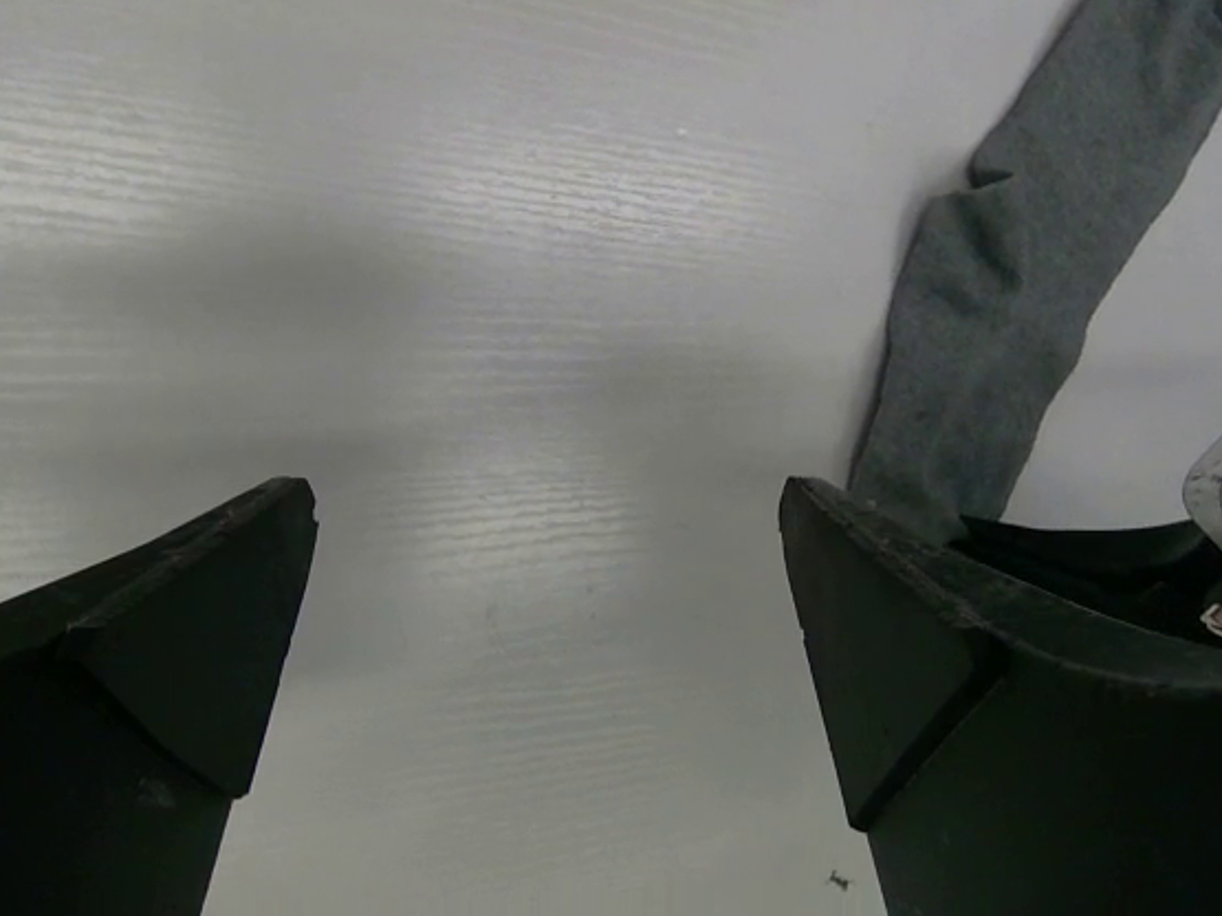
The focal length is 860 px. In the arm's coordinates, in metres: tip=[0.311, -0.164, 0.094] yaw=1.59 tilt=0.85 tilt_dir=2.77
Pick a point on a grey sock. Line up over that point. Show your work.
Grey sock: at (1016, 260)
Going straight down, the gripper lands at: (432, 428)
Gap right in the picture ≈ 0.202 m
Gap up in the picture ≈ 0.044 m
Picture right, in the arm's axes = (cos(yaw), sin(yaw)) = (cos(1.59), sin(1.59)) = (-0.019, 1.000)
Picture up, in the arm's axes = (-sin(yaw), cos(yaw)) = (-1.000, -0.019)
Move = gap right × picture right + gap up × picture up = 0.202 × (-0.019, 1.000) + 0.044 × (-1.000, -0.019) = (-0.048, 0.201) m
Target = tip + move = (0.311, -0.164) + (-0.048, 0.201) = (0.263, 0.037) m
Distance to move = √((-0.048)² + 0.201²) = 0.207 m
Lined up already (within 0.02 m)? 0.207 ≥ 0.02, so no
